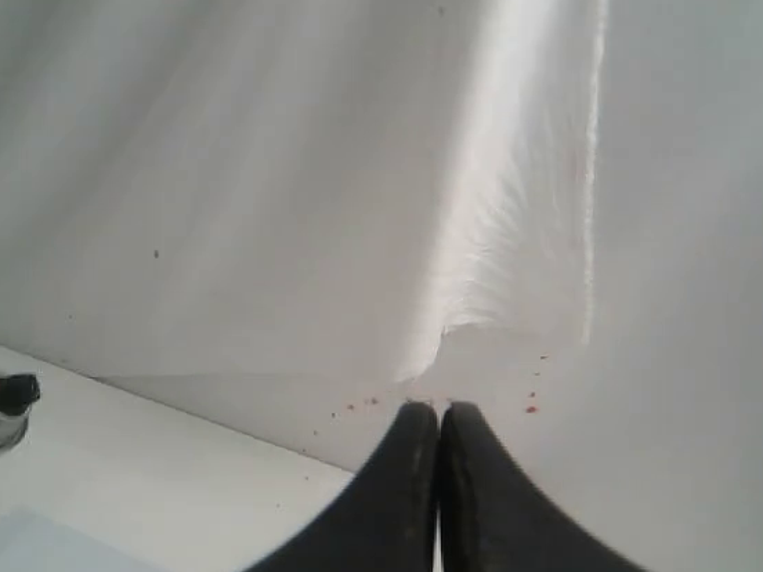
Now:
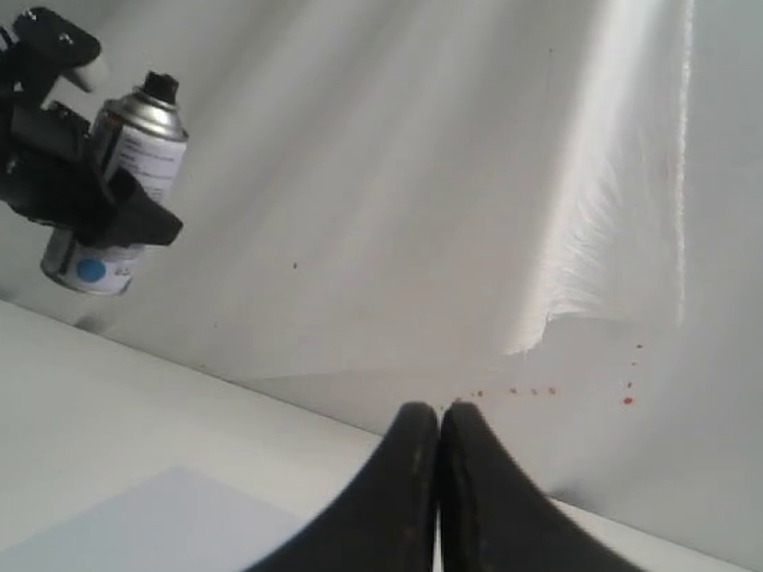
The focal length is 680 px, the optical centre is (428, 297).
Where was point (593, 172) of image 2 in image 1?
[494, 169]
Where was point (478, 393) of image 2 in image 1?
[372, 400]
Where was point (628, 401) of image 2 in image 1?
[531, 410]
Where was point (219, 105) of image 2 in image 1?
[51, 62]
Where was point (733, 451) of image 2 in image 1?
[637, 467]
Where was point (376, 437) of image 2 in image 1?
[264, 442]
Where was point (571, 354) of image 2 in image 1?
[471, 364]
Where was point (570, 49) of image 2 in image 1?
[466, 21]
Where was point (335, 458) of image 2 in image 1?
[212, 476]
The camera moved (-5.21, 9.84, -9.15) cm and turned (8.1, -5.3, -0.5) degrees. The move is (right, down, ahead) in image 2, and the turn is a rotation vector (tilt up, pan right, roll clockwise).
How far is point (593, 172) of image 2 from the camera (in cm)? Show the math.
Same point in image 1: (494, 169)
Lens distortion: small
Without the rotation = (494, 169) rotated by (-8.1, 5.3, 0.5) degrees = (557, 266)
Parallax in y = 266 - 172 = 94 px
Pixels from centre = 266 - 297 = -31 px
Depth = (focal length × move down - pixels from centre × move ahead) / parallax = (680 × 9.84 - (-31) × (-9.15)) / 94 = (6691.2 - 283.65) / 94 = 6407.55 / 94 = 68.2 cm
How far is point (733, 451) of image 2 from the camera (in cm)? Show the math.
Same point in image 1: (637, 467)
Lens distortion: small
Without the rotation = (637, 467) rotated by (-8.1, 5.3, 0.5) degrees = (718, 584)
Parallax in y = 584 - 451 = 133 px
Pixels from centre = 584 - 297 = 287 px
Depth = (focal length × move down - pixels from centre × move ahead) / parallax = (680 × 9.84 - 287 × (-9.15)) / 133 = (6691.2 - (-2626.05)) / 133 = 9317.25 / 133 = 70.1 cm
